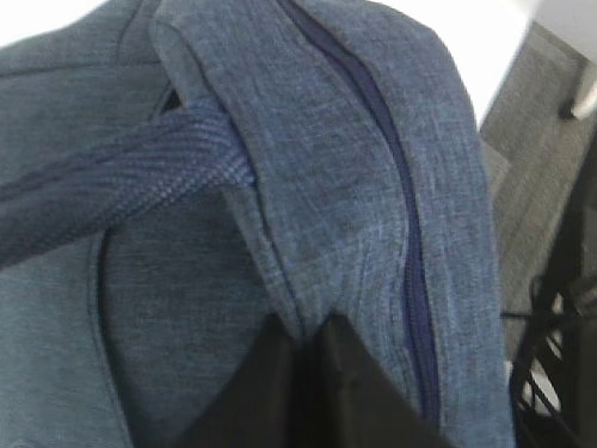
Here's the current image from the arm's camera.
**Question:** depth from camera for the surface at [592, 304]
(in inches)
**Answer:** 20.3

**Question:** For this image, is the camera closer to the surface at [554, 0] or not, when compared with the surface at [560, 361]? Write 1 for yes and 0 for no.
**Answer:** 0

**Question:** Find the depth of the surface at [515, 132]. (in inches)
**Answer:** 63.8

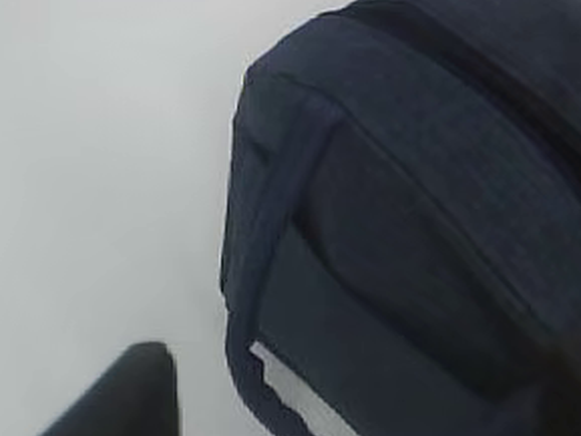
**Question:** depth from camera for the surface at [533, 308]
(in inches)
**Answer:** 10.8

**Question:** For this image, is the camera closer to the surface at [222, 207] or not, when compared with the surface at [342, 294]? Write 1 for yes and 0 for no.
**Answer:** 0

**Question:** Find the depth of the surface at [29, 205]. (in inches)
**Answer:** 20.3

